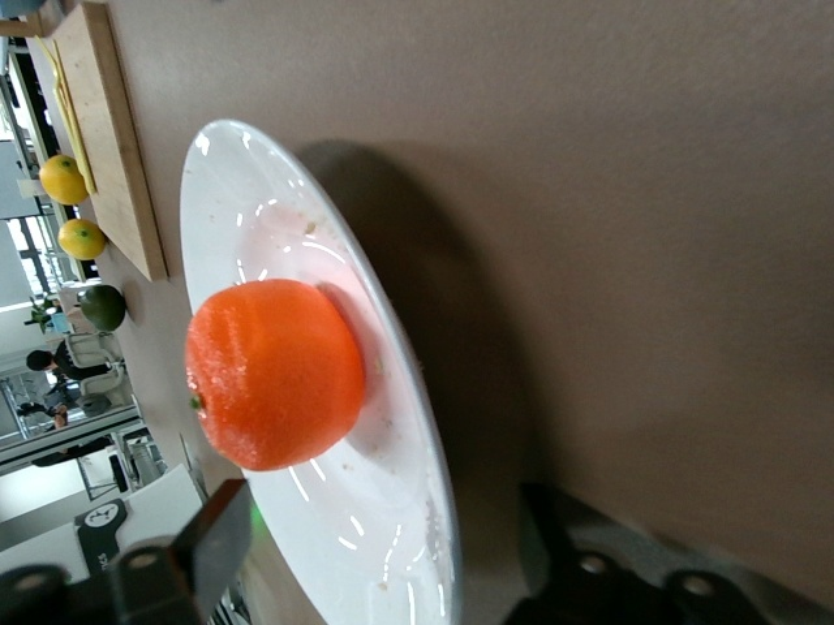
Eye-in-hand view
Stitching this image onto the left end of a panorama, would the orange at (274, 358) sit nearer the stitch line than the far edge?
no
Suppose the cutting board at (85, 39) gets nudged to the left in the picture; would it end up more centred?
no
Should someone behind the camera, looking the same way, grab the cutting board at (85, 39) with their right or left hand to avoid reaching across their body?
left
